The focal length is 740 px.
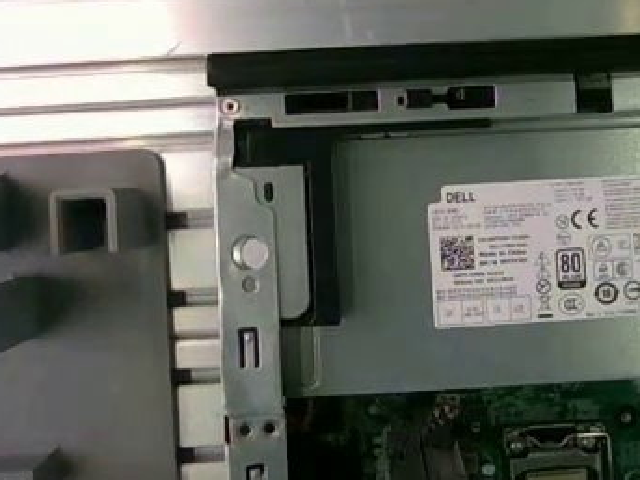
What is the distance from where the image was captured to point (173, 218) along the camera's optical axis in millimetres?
381

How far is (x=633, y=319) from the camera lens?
0.709 feet

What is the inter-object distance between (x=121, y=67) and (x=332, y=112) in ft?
0.68

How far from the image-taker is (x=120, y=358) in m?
0.38

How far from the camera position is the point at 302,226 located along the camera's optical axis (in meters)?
0.21

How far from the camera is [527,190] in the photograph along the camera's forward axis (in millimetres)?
215

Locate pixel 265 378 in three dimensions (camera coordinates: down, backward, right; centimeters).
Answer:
(3.8, -21.0, -1.5)

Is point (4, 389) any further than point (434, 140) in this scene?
Yes

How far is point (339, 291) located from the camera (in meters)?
0.21

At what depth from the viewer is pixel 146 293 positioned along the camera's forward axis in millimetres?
379

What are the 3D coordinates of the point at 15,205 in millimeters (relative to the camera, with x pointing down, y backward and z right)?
(-18, -379, -152)

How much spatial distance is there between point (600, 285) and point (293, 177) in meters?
0.10

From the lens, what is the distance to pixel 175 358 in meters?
0.38

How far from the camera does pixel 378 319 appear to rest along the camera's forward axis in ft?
0.72

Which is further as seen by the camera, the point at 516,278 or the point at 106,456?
the point at 106,456

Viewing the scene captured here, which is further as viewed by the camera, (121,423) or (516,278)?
(121,423)

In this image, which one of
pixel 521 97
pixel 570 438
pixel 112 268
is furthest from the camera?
pixel 112 268

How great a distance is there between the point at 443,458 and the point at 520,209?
0.18 m

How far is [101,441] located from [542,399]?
21.9 cm

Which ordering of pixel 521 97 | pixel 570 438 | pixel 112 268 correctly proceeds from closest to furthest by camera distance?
pixel 521 97, pixel 570 438, pixel 112 268

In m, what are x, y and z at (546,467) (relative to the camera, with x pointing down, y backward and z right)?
(0.108, -0.356, 0.108)

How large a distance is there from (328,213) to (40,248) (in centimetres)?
22.3
